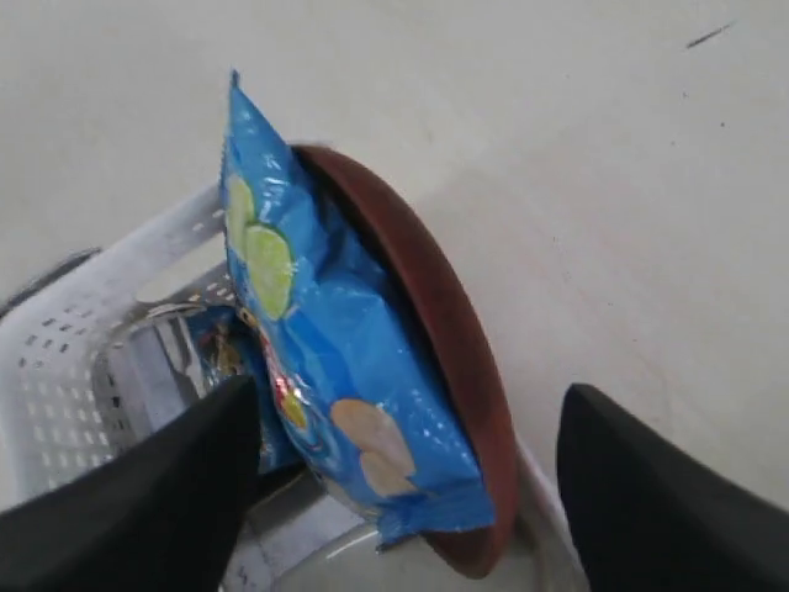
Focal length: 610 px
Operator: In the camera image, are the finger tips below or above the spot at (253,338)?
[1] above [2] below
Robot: [2] below
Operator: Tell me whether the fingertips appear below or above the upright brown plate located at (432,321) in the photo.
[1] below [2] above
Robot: [1] below
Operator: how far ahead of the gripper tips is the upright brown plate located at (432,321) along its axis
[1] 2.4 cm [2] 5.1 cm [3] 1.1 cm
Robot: [1] 2.4 cm
